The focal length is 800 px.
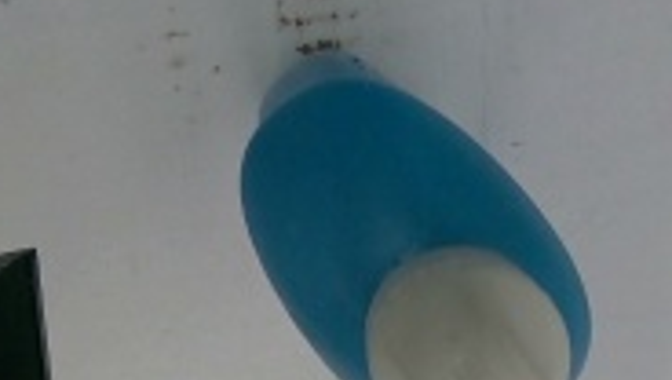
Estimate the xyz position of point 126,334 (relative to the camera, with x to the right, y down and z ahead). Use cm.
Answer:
(-8.9, 6.1, 32.7)

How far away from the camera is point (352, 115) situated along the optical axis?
157 mm

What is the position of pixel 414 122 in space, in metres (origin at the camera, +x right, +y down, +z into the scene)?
(0.015, -0.013, 0.157)

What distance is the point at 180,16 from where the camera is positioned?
0.303 meters

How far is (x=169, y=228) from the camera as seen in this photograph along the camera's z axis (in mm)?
318

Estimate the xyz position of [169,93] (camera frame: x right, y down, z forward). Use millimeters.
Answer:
(-65, -37, 308)

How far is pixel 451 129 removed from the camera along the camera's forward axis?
161 mm

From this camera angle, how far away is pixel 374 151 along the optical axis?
5.97 inches

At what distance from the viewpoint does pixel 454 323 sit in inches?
4.92

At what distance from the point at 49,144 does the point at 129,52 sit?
4.9cm

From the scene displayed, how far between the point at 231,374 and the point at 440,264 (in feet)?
0.726

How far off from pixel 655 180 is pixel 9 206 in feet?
0.849

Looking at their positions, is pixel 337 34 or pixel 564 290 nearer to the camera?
pixel 564 290

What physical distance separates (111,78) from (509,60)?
0.153m

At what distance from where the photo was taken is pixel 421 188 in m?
0.147

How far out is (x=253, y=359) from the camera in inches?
13.04

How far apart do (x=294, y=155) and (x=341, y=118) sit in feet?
0.038

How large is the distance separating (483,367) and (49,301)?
0.246 metres

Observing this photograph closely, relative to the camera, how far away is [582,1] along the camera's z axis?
0.309m
